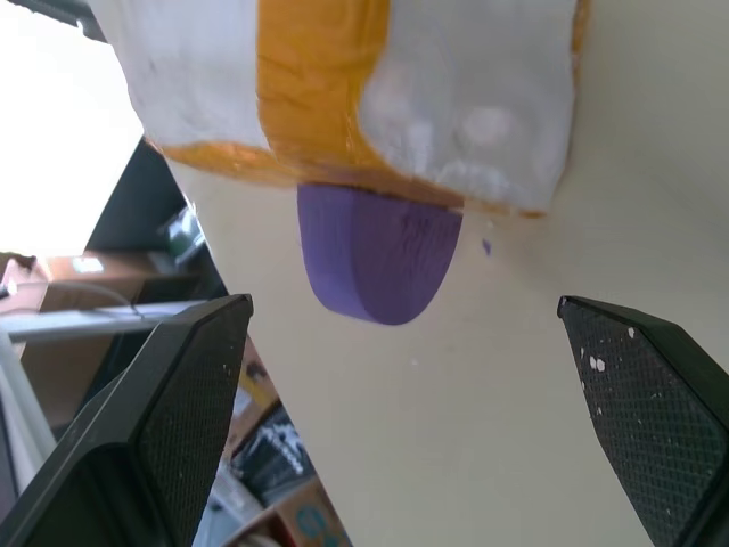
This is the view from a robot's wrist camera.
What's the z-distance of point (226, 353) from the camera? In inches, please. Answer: 3.4
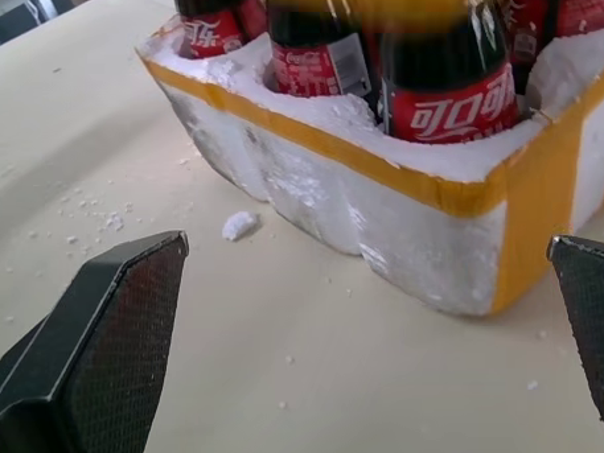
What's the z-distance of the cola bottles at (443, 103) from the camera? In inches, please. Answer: 7.2
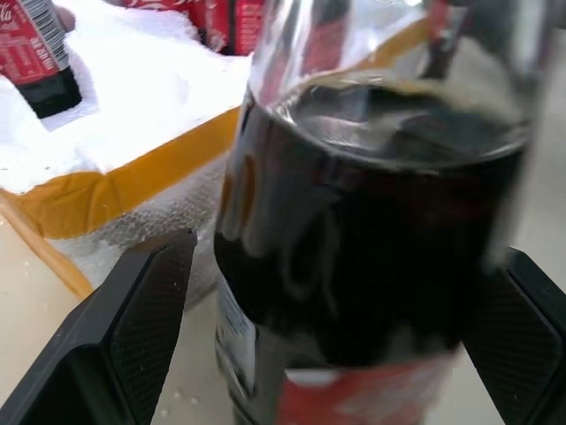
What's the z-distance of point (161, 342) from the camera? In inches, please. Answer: 2.9
